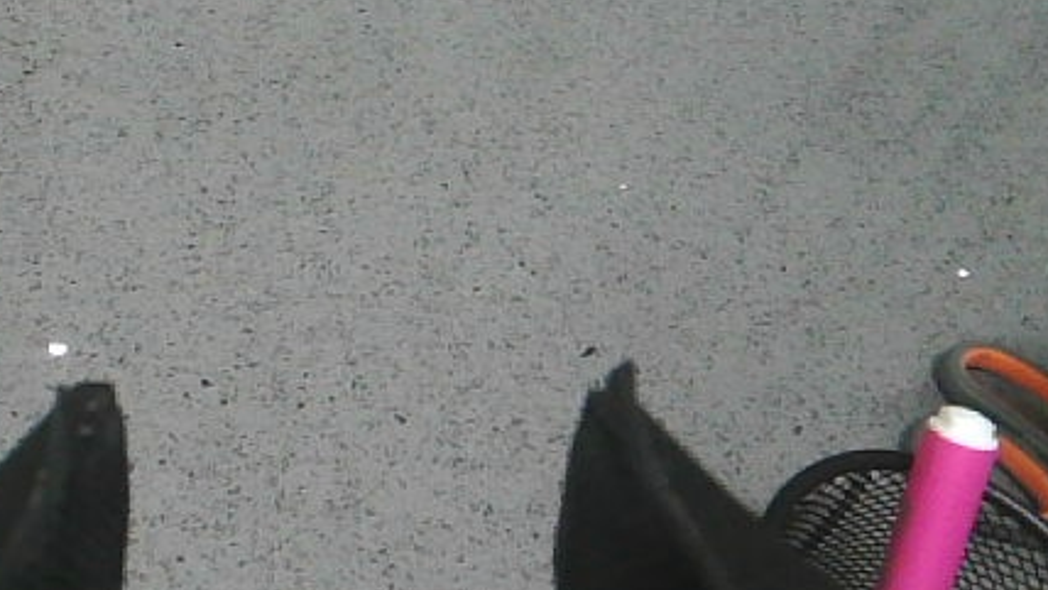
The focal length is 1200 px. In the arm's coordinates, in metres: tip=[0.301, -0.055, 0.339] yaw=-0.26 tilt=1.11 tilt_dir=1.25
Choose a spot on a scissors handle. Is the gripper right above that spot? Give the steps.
Scissors handle: at (1039, 407)
Spot straight below the gripper: below the image
Error right in the image: about 0.290 m
Error up in the image: about 0.171 m
Image right, in the arm's axes = (cos(yaw), sin(yaw)) = (cos(-0.26), sin(-0.26)) = (0.966, -0.257)
Image up, in the arm's axes = (-sin(yaw), cos(yaw)) = (0.257, 0.966)
Move = error right * image right + error up * image up = 0.290 * (0.966, -0.257) + 0.171 * (0.257, 0.966) = (0.324, 0.091) m
Goal = tip + move = (0.301, -0.055) + (0.324, 0.091) = (0.625, 0.036) m
Length of the move = sqrt(0.324^2 + 0.091^2) = 0.337 m
Lined up (within 0.02 m)? 0.337 >= 0.02, so no
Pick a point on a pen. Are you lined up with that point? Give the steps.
Pen: at (929, 534)
Spot straight below the gripper: below the image
Error right in the image: about 0.156 m
Error up in the image: about 0.067 m
Image right, in the arm's axes = (cos(yaw), sin(yaw)) = (cos(-0.26), sin(-0.26)) = (0.966, -0.257)
Image up, in the arm's axes = (-sin(yaw), cos(yaw)) = (0.257, 0.966)
Move = error right * image right + error up * image up = 0.156 * (0.966, -0.257) + 0.067 * (0.257, 0.966) = (0.168, 0.025) m
Goal = tip + move = (0.301, -0.055) + (0.168, 0.025) = (0.469, -0.030) m
Length of the move = sqrt(0.168^2 + 0.025^2) = 0.170 m
Lined up (within 0.02 m)? 0.170 >= 0.02, so no
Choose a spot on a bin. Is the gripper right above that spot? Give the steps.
Bin: at (823, 473)
Spot straight below the gripper: below the image
Error right in the image: about 0.138 m
Error up in the image: about 0.082 m
Image right, in the arm's axes = (cos(yaw), sin(yaw)) = (cos(-0.26), sin(-0.26)) = (0.966, -0.257)
Image up, in the arm's axes = (-sin(yaw), cos(yaw)) = (0.257, 0.966)
Move = error right * image right + error up * image up = 0.138 * (0.966, -0.257) + 0.082 * (0.257, 0.966) = (0.154, 0.044) m
Goal = tip + move = (0.301, -0.055) + (0.154, 0.044) = (0.455, -0.011) m
Length of the move = sqrt(0.154^2 + 0.044^2) = 0.160 m
Lined up (within 0.02 m)? 0.160 >= 0.02, so no
